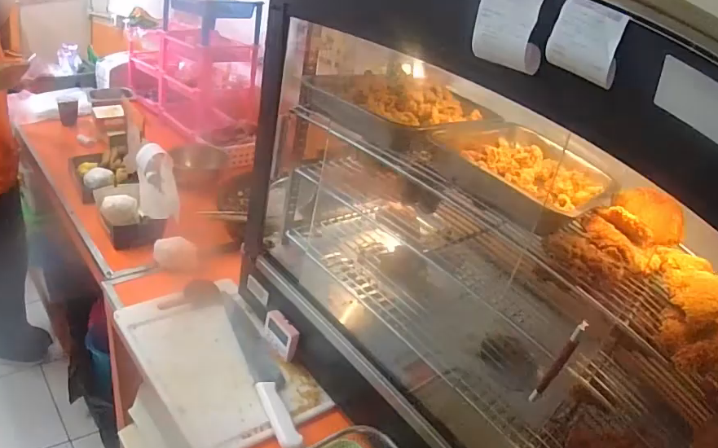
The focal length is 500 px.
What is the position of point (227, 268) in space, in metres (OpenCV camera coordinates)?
(-0.258, 0.088, 0.956)

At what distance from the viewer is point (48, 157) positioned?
1.347 metres

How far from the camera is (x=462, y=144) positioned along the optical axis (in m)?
0.727

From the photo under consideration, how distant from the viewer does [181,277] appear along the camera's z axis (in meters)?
0.918

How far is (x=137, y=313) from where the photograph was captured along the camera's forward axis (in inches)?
31.49

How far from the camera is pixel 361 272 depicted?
85.2 centimetres

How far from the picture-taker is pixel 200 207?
112.1cm

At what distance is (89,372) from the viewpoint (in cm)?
143.4

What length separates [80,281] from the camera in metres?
1.503

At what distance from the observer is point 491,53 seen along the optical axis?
420mm
